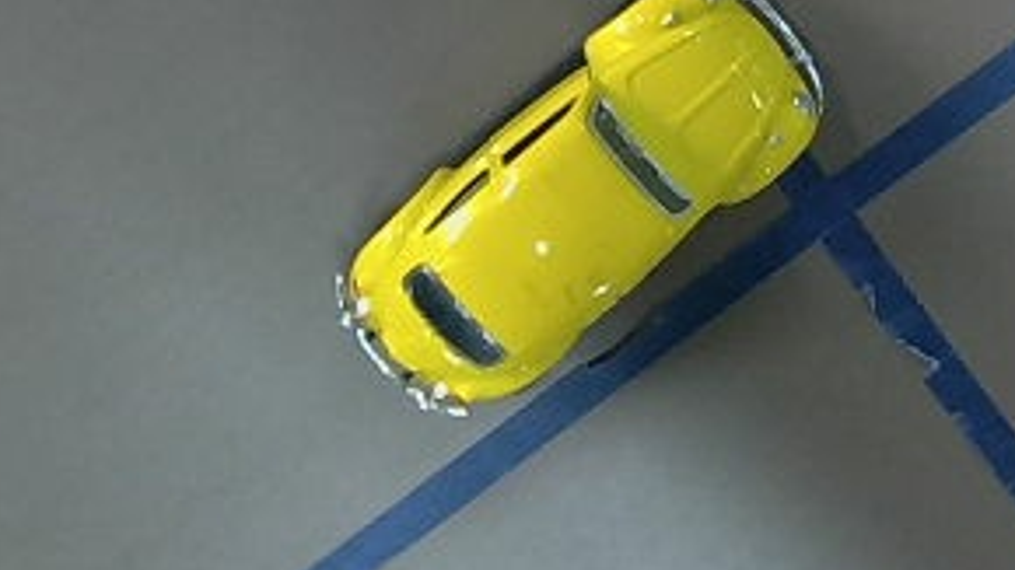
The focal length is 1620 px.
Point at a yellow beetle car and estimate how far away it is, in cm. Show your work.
Position in the image: (691, 103)
Edges: (516, 116), (648, 270)
Size in pixels = sqrt((648 - 516)^2 + (270 - 116)^2) = 203 px
True size: about 4.0 cm
Distance from the camera = focal length * true size / size in pixels = 1620 * 4.0 / 203 = 31.9 cm
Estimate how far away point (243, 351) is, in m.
0.346
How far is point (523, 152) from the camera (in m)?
0.316
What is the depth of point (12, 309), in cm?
34.0
